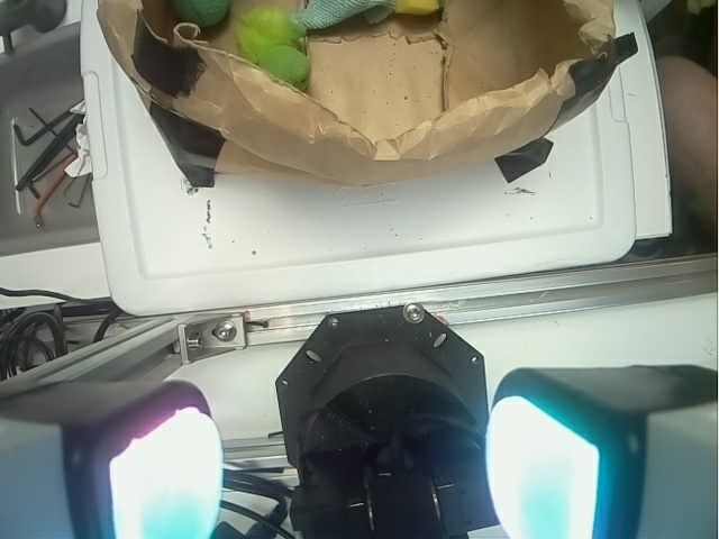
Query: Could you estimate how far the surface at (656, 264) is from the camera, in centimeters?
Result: The surface at (656, 264) sits about 27.8 cm away.
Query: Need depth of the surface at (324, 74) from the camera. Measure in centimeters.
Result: 26.3 cm from the camera.
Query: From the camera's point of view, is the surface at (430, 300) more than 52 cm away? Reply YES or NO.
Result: NO.
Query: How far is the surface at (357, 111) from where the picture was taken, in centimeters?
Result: Its depth is about 26.3 cm.
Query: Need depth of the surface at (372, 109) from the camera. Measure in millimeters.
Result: Estimated at 263 mm.
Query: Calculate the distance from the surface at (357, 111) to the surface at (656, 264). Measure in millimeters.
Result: Roughly 264 mm.
